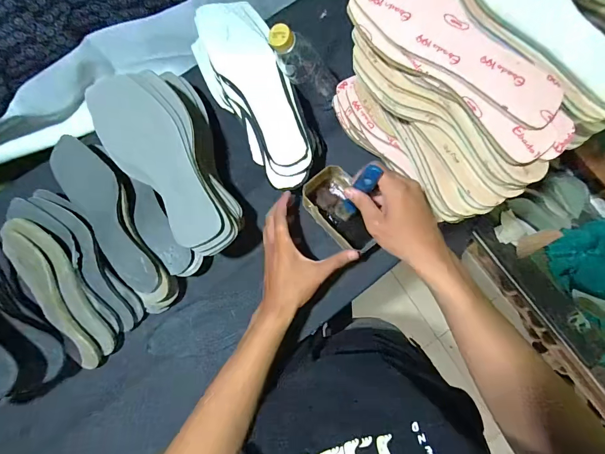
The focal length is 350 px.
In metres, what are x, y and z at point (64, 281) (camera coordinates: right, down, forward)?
(-0.349, 0.079, 0.512)

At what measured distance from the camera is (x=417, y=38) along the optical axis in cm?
34.3

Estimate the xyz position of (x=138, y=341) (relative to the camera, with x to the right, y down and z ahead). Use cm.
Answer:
(-24.2, 16.9, 51.7)

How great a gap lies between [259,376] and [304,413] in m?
0.08

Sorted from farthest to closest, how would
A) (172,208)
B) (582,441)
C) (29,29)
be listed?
(29,29)
(172,208)
(582,441)

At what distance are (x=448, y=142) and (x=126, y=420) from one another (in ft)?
1.86

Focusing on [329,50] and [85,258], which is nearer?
[85,258]

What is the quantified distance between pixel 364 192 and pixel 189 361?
35.2cm

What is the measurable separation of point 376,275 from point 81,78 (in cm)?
69.3

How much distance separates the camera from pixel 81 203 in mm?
514

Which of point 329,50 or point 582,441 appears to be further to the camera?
point 329,50

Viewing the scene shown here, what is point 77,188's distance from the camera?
0.51 m

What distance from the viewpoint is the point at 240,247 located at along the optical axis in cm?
54.5

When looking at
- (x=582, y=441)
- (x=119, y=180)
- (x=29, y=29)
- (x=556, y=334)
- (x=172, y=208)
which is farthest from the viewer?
(x=556, y=334)

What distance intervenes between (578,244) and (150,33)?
1.03 m

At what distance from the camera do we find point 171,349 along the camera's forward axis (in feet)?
1.70

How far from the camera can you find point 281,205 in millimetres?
492

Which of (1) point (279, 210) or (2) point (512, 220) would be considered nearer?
(1) point (279, 210)

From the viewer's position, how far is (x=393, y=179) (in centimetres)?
40.0

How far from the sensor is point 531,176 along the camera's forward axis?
0.35m

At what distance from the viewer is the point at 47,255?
1.672 feet

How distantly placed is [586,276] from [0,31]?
119.8 centimetres

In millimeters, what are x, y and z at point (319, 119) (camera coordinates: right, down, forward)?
(29, -187, 606)
